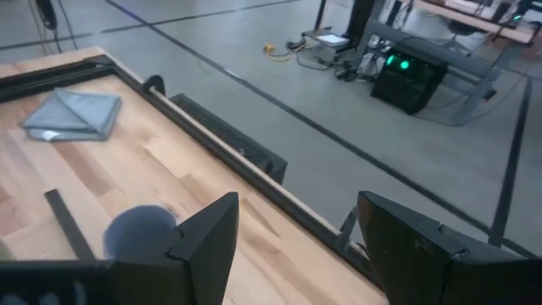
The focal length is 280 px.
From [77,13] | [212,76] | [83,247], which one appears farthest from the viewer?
[77,13]

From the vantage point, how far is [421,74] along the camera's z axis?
91.31 inches

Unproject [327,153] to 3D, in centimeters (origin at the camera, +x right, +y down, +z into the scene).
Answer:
(39.2, -0.1, 194.0)

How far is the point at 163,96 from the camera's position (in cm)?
70.1

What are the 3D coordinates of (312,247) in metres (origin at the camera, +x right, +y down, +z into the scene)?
(0.071, 0.161, 0.472)

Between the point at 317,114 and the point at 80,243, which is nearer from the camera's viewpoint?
the point at 80,243

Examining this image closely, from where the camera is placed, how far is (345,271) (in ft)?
1.476

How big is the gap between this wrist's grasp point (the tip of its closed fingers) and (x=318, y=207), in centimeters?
152.4

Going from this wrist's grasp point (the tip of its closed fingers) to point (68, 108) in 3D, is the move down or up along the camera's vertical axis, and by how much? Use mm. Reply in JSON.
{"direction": "up", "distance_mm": 119}

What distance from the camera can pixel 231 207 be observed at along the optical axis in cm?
9.1

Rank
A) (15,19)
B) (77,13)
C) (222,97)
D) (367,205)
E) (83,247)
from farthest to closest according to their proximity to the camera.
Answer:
(77,13) > (15,19) > (222,97) > (83,247) > (367,205)

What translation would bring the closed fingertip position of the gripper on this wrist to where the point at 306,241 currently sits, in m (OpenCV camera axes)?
(0.051, 0.133, 0.370)

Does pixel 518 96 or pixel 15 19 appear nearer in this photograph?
pixel 15 19

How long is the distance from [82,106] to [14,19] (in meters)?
3.155

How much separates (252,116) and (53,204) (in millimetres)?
1890

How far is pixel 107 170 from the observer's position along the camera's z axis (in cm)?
51.9

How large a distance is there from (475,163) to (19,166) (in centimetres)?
263.3

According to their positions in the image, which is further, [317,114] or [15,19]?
[15,19]

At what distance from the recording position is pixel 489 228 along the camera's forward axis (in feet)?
5.496

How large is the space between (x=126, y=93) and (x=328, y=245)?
60.8cm

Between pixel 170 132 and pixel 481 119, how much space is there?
120.78 inches

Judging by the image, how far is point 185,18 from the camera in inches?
130.29

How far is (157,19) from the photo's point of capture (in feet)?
10.387

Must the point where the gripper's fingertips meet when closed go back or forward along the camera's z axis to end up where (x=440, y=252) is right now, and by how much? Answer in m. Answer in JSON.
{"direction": "back", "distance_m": 0.048}

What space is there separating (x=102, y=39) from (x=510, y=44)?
3521mm

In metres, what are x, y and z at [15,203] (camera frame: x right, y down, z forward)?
(-0.418, 0.081, 0.443)

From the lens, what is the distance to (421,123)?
2430 mm
